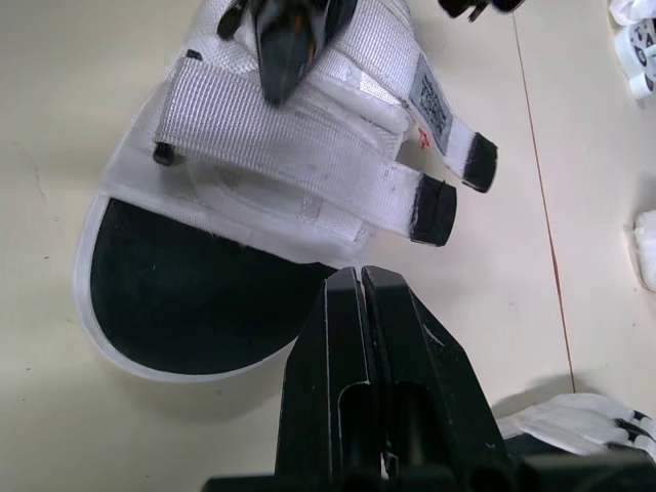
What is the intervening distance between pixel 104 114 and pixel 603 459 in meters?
0.162

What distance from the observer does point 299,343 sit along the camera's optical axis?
7.1 centimetres

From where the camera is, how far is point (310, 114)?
4.66 inches

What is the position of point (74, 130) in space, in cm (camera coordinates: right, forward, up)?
(-8.6, 13.3, 3.9)

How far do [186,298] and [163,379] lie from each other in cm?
2.8

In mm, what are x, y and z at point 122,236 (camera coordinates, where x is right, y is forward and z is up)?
(-64, 122, 3)

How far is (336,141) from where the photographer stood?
4.86 inches

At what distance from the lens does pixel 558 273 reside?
286 mm

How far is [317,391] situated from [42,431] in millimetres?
106

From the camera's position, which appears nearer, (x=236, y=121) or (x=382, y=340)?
(x=382, y=340)

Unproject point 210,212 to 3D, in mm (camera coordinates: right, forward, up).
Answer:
(-36, 121, 10)

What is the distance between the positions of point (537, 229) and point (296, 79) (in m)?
0.240

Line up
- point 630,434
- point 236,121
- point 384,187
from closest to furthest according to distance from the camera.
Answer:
1. point 236,121
2. point 384,187
3. point 630,434

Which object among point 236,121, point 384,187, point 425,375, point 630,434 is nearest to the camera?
point 425,375

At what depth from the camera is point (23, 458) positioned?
0.376 feet

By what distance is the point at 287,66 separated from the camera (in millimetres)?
96

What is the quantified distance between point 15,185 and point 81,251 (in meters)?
0.029

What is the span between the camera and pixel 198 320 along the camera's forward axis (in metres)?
0.127

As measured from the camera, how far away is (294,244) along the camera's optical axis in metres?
0.128

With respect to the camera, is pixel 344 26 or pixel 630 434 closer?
pixel 344 26

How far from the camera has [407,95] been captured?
0.135 m

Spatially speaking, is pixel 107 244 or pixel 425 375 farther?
pixel 107 244
